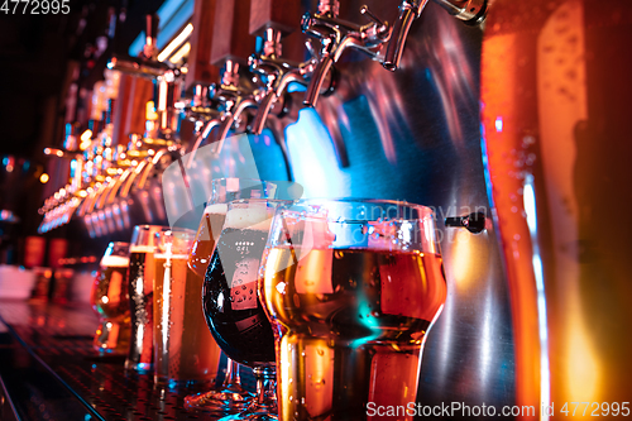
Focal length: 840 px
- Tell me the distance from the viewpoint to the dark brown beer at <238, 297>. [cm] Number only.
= 55.1
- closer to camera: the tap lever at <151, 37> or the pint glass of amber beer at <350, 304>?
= pint glass of amber beer
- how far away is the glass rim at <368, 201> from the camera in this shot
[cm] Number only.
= 42.3
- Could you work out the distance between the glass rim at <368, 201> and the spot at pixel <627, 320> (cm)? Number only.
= 14.7
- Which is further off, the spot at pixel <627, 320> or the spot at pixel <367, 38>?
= spot at pixel <367, 38>
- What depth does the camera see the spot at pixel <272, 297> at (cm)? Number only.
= 43.3
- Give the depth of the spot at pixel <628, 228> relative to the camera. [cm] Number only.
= 42.5
